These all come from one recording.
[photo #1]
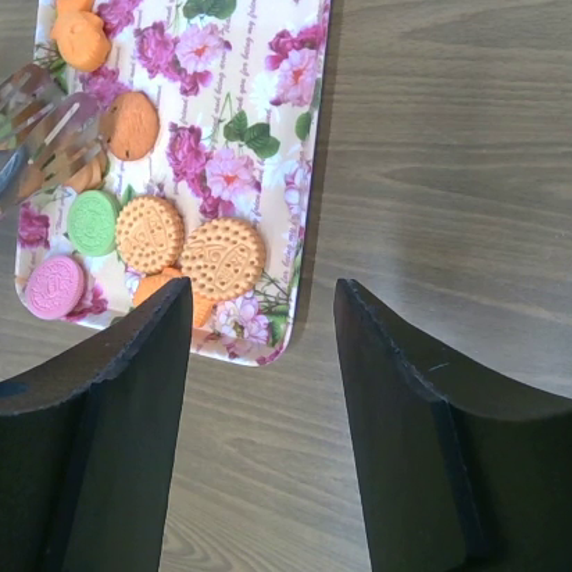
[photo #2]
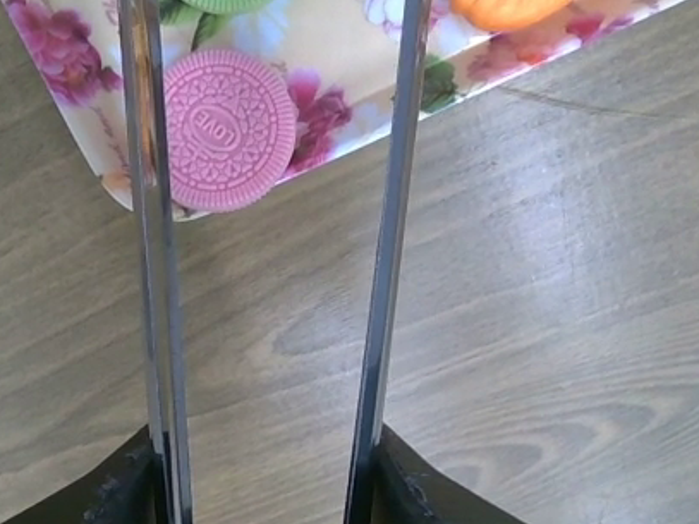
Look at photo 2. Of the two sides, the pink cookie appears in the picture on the left.
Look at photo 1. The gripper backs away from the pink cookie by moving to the right.
